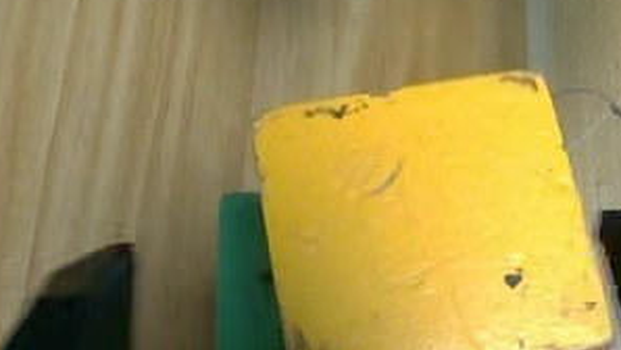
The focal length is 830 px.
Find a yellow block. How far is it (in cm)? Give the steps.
Location: (432, 259)
Endpoints: (274, 264), (581, 209)
Size in the image = √((581 - 274)² + (264 - 209)²) = 312 px
Physical size ≈ 4.4 cm
Depth = focal length · physical size / size in the image = 830 · 4.4 / 312 = 11.7 cm
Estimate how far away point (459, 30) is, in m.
0.24
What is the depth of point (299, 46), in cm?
24.3
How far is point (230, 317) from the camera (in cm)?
14.9
